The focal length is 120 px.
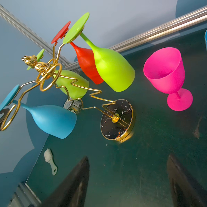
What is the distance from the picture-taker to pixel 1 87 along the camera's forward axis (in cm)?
73.2

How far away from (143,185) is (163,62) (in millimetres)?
307

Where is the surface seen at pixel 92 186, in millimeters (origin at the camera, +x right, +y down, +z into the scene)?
(-30, 260, 427)

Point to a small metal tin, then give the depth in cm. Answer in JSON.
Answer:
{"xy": [74, 106], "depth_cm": 67.8}

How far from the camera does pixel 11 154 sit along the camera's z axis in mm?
765

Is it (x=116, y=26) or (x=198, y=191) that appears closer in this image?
(x=198, y=191)

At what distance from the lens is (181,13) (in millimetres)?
360

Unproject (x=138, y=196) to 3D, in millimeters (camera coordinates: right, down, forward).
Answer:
(93, 227, 309)

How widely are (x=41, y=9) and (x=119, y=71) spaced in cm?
59.0

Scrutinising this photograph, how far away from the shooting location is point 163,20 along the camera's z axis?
40.6cm

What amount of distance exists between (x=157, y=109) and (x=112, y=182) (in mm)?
257

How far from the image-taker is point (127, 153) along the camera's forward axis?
1.245 feet

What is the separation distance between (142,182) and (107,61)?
31.0 centimetres

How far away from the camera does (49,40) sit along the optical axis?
801 mm

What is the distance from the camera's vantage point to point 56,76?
256 millimetres

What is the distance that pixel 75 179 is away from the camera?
0.080 metres

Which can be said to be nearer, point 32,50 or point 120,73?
point 120,73

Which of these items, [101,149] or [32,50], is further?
[32,50]
